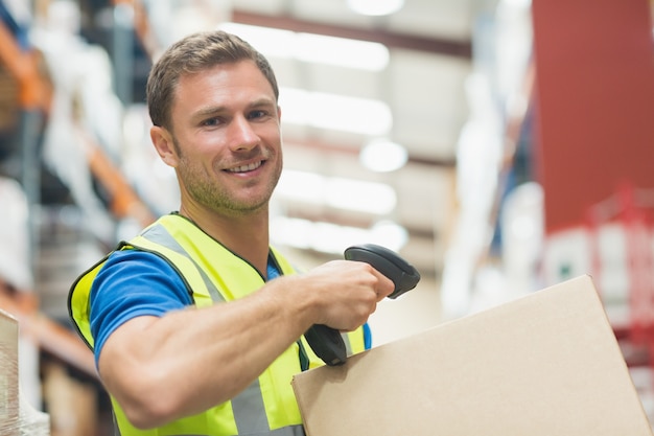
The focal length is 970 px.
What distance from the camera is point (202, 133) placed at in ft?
5.39

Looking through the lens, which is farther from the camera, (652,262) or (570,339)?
(652,262)

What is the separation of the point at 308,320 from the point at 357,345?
1.51ft

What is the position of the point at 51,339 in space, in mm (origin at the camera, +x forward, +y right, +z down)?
(4969, -1406, 619)

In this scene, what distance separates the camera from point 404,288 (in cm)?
153

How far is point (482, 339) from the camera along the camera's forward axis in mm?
1353

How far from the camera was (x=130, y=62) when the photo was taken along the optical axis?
7.21 meters

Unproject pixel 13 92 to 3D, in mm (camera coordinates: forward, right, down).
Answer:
(4648, -1500, -599)

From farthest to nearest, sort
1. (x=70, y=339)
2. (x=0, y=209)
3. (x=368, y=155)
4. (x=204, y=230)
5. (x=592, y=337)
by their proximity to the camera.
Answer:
1. (x=368, y=155)
2. (x=70, y=339)
3. (x=0, y=209)
4. (x=204, y=230)
5. (x=592, y=337)

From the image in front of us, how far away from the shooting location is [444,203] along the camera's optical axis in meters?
16.8

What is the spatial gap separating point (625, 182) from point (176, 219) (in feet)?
17.3

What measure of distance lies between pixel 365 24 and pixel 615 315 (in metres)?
7.11

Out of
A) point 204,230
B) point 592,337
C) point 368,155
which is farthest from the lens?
point 368,155

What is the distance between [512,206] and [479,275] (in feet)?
11.0

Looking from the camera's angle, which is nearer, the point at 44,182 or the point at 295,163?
the point at 44,182

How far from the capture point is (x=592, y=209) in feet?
20.9

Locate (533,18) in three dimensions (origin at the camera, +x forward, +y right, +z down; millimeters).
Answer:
(6668, 1414, -1367)

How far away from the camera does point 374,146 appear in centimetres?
1490

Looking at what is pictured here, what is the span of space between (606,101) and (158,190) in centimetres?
335

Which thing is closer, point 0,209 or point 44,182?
point 0,209

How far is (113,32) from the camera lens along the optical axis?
642 centimetres

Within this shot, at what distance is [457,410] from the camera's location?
1345 mm

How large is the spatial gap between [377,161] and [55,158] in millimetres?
10511
